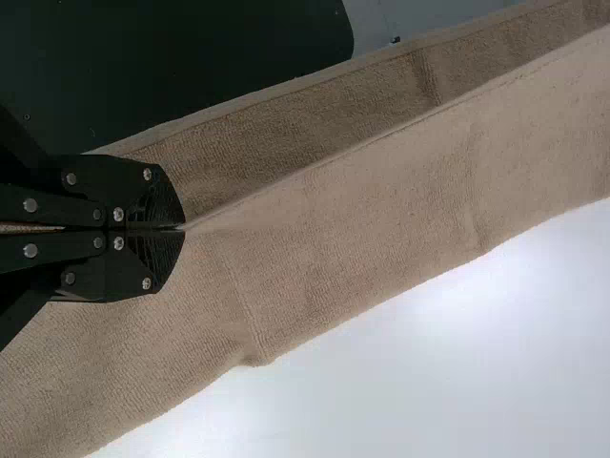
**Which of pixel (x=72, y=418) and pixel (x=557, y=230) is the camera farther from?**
Pixel (x=557, y=230).

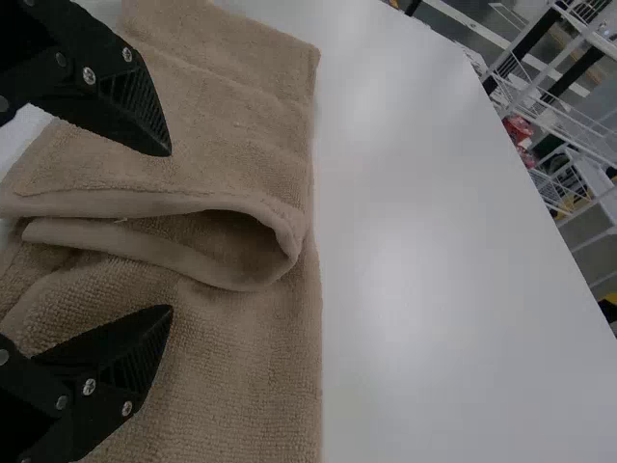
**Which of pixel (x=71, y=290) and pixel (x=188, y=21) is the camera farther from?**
Pixel (x=188, y=21).

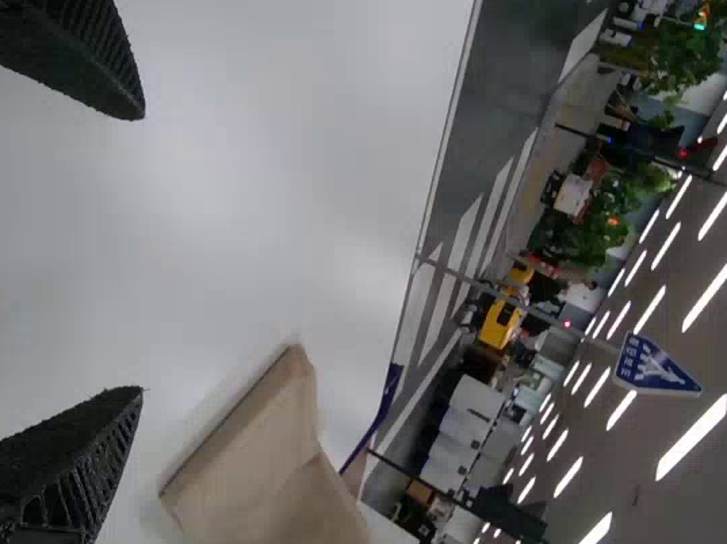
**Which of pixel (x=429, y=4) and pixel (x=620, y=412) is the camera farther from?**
Pixel (x=620, y=412).

